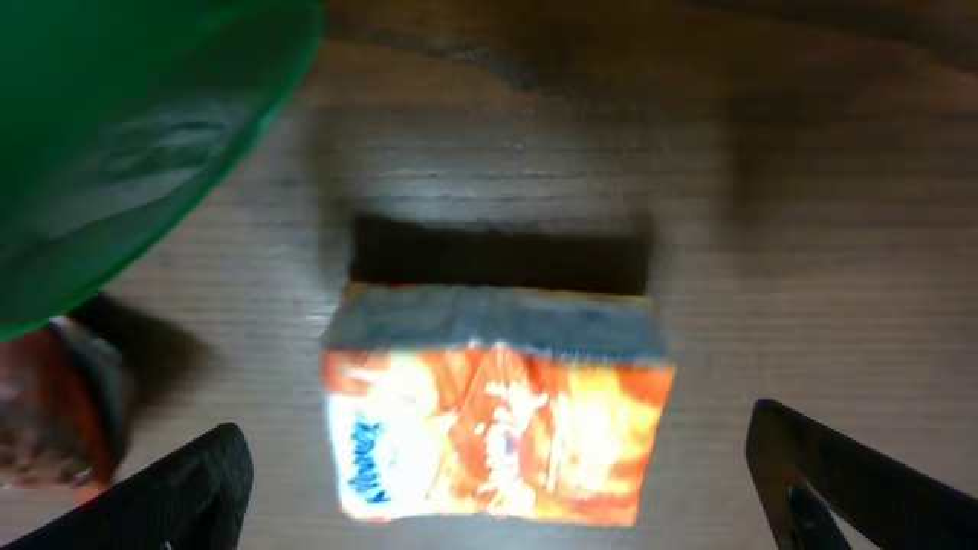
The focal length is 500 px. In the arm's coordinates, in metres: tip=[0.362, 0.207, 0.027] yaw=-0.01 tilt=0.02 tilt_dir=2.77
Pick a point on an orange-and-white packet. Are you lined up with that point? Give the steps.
Orange-and-white packet: at (497, 384)
Where the gripper would land: (484, 425)
Offset right in the picture: about 0.002 m
Offset up in the picture: about 0.011 m
Picture right, in the arm's axes = (cos(yaw), sin(yaw)) = (cos(-0.01), sin(-0.01)) = (1.000, -0.010)
Picture up, in the arm's axes = (-sin(yaw), cos(yaw)) = (0.010, 1.000)
Move = offset right * picture right + offset up * picture up = 0.002 * (1.000, -0.010) + 0.011 * (0.010, 1.000) = (0.002, 0.011) m
Goal = tip + move = (0.362, 0.207) + (0.002, 0.011) = (0.364, 0.218) m
Length of the move = sqrt(0.002^2 + 0.011^2) = 0.011 m
Lined up (within 0.02 m)? 0.011 < 0.02, so yes
